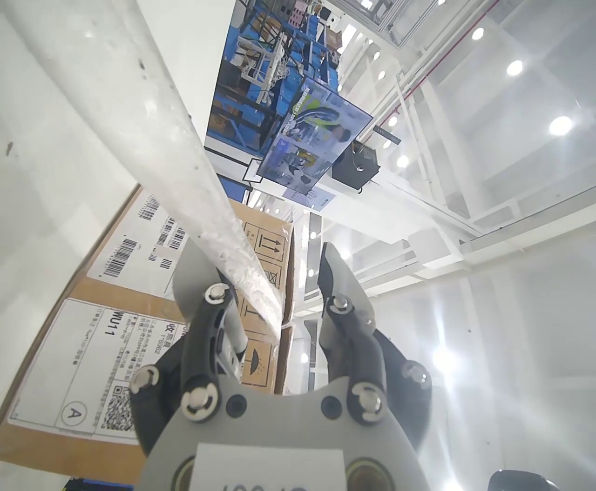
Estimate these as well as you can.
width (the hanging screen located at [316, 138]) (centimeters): 77
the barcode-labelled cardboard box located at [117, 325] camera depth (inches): 6
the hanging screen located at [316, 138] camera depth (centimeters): 252
